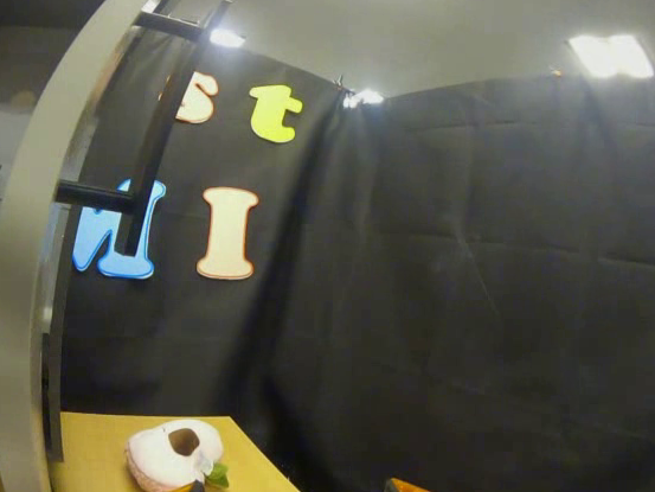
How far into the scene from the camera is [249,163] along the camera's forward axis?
1.055 metres

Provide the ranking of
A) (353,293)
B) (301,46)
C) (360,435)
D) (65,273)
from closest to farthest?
1. (65,273)
2. (360,435)
3. (353,293)
4. (301,46)

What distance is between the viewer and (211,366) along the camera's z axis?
3.012ft

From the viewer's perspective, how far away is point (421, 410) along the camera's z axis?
0.715m

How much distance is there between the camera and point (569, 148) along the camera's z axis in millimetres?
706

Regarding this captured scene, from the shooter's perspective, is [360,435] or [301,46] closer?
[360,435]

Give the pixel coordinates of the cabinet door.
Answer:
(33, 274)

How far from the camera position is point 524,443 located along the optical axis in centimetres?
55.1

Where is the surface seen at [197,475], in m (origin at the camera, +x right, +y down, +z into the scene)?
(-0.190, 0.375, 0.432)

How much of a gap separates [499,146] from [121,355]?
1.080 metres

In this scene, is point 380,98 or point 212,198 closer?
point 212,198

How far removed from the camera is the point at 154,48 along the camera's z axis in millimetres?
893

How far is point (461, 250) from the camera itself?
80.5cm

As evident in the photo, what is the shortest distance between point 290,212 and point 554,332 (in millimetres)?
782

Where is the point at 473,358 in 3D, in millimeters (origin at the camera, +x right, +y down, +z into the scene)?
(300, 244, 694)

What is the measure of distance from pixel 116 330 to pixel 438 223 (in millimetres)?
820

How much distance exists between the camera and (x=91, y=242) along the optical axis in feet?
2.492

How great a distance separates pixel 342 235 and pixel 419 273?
279 millimetres
